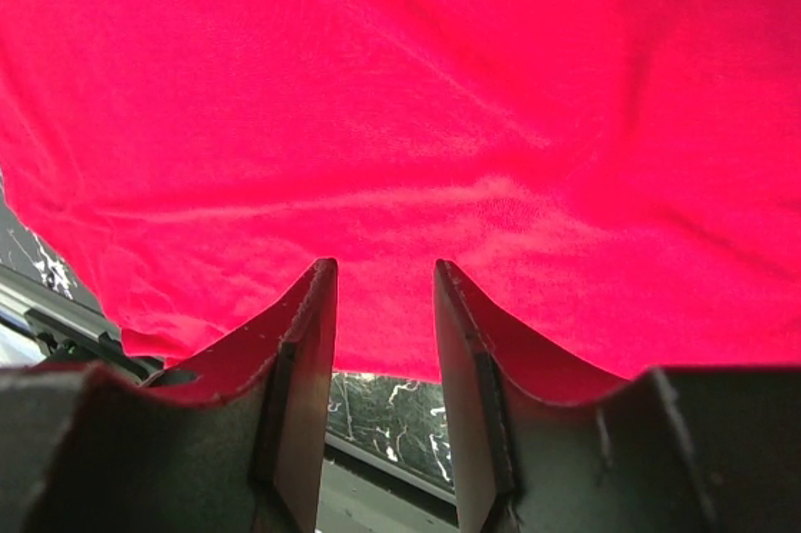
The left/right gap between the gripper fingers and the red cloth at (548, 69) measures 5.8 cm to the right.
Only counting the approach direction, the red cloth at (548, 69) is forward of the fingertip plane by 8.1 cm.
